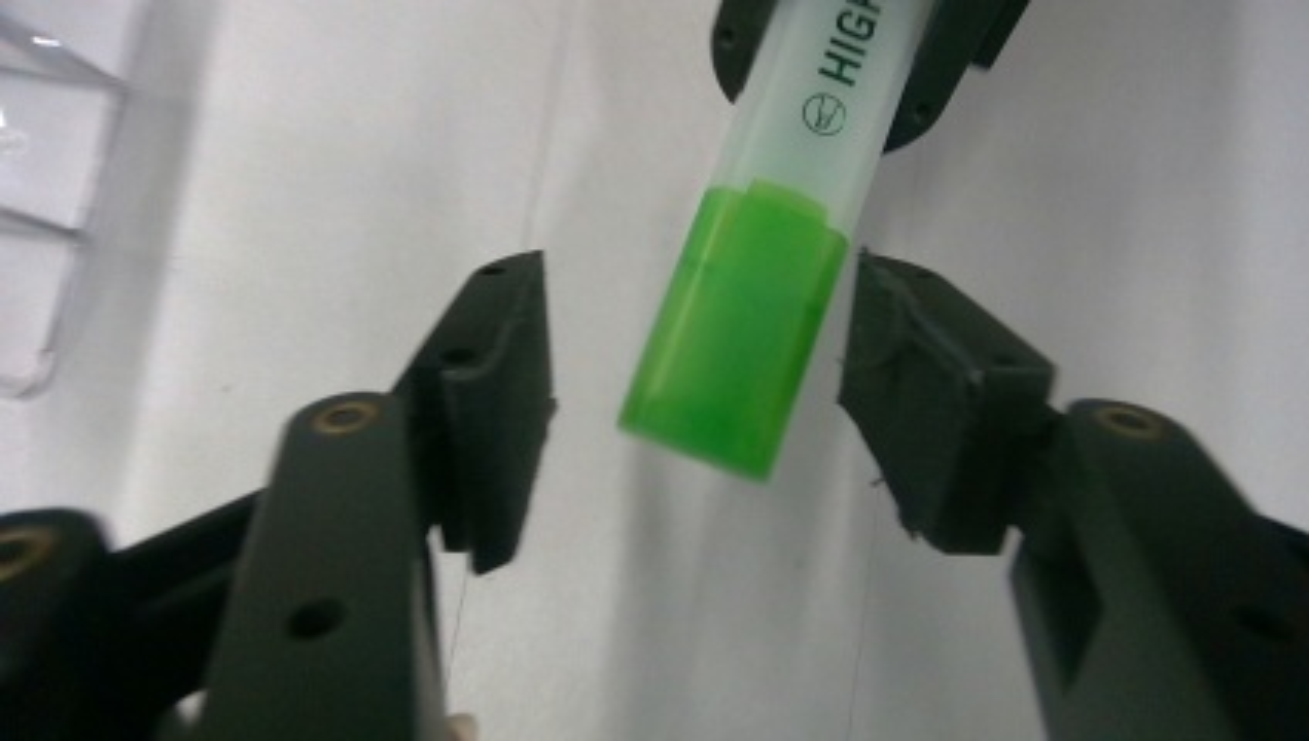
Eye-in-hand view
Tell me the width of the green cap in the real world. I'd put it at 23 mm.
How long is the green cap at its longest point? around 42 mm
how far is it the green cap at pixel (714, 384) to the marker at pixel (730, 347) They're about 6 mm apart.
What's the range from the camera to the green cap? 99 mm from the camera.
